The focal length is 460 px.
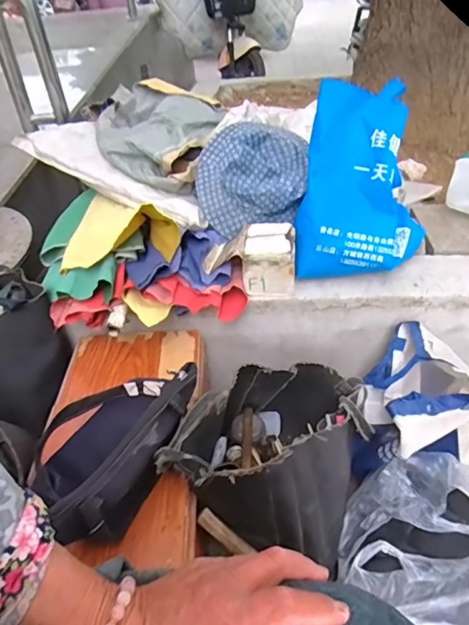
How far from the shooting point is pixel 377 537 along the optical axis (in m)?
0.687

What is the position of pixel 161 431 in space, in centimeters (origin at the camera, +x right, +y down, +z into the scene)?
(-10.2, 16.7, 65.1)

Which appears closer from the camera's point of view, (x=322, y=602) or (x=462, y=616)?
(x=322, y=602)

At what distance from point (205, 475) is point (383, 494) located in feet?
1.043

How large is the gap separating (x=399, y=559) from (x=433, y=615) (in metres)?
0.073

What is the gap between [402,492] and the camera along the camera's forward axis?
0.722 m

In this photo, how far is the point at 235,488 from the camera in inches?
25.95

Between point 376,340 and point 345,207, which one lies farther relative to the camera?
point 376,340

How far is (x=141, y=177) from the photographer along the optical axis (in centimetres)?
102.0

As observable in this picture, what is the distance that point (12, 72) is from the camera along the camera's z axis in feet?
5.394

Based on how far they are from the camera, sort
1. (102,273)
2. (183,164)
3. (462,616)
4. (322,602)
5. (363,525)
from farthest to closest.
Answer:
(183,164) → (102,273) → (363,525) → (462,616) → (322,602)

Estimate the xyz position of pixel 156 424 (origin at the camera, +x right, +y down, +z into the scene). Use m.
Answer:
(-0.109, 0.156, 0.648)

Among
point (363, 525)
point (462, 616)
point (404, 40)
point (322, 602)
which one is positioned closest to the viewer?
point (322, 602)

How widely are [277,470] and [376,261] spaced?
1.386 feet

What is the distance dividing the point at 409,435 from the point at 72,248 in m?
0.740

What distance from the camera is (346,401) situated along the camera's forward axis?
73.2 centimetres

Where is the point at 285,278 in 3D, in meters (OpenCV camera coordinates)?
(0.094, -0.063, 0.855)

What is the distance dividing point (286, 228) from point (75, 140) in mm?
849

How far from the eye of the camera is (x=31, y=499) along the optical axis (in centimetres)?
31.4

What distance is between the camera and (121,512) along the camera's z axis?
61.3cm

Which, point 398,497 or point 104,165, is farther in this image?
point 104,165

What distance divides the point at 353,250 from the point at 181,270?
316 mm

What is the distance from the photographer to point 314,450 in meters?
0.645
